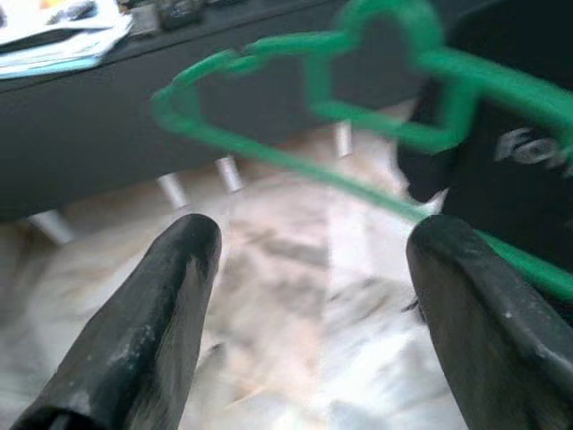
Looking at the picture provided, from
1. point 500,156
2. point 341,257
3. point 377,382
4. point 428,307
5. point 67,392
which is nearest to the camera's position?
point 67,392

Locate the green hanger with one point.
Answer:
[295,46]

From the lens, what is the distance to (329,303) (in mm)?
851

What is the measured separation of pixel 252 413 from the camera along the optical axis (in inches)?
28.16

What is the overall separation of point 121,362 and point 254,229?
0.984 meters

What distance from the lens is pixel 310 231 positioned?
0.998 metres

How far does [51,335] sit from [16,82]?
0.596 metres

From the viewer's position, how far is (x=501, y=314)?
0.203ft

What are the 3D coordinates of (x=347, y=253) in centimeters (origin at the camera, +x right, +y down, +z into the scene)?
(15.6, 9.1, 93.1)

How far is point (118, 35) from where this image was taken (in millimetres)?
714

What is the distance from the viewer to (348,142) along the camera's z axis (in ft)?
3.853

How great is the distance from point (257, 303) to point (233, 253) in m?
0.177

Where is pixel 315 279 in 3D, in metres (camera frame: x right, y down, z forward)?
(0.070, 0.154, 0.897)

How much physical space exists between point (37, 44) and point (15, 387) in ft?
2.465

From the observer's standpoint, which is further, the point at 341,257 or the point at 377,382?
the point at 341,257

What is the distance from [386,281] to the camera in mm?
860

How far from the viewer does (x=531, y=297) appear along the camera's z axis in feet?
0.206

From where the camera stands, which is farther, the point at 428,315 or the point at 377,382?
the point at 377,382
